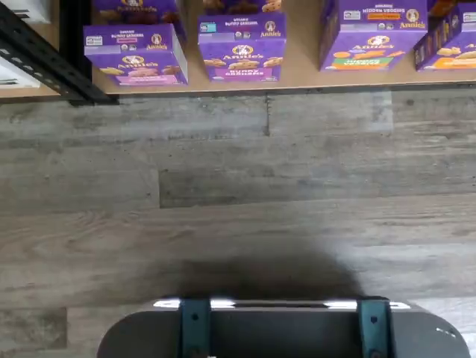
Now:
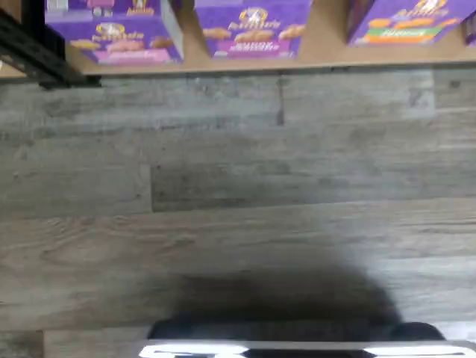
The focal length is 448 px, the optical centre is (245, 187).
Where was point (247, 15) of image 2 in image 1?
[237, 49]
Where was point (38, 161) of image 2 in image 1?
[65, 165]
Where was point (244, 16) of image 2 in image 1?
[235, 50]
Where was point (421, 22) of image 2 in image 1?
[374, 53]
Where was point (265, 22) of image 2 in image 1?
[252, 55]
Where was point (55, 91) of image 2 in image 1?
[81, 107]
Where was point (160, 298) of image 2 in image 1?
[166, 279]
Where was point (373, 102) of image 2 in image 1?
[342, 117]
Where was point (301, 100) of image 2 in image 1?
[283, 116]
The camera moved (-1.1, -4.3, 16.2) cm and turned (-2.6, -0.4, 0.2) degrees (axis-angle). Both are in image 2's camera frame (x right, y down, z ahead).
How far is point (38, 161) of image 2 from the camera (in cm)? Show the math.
In image 1: (65, 165)
Lens distortion: small
With the camera's turn undone = (65, 165) rotated by (2.6, 0.4, -0.2) degrees = (68, 145)
Shift in x = 68 - 38 = 30 px
Pixels from centre = 68 - 245 = -177 px
Depth = (focal length * move right - pixels from centre * move ahead) / shift = (448 * (-1.1) - (-177) * 16.2) / 30 = (-492.8 - (-2867.4)) / 30 = 2374.6 / 30 = 79.2 cm
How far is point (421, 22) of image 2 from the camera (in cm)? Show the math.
In image 1: (374, 53)
Lens distortion: small
With the camera's turn undone = (374, 53) rotated by (2.6, 0.4, -0.2) degrees = (379, 30)
Shift in x = 379 - 421 = -42 px
Pixels from centre = 379 - 245 = 134 px
Depth = (focal length * move right - pixels from centre * move ahead) / shift = (448 * (-1.1) - 134 * 16.2) / (-42) = (-492.8 - 2170.8) / (-42) = -2663.6 / (-42) = 63.4 cm
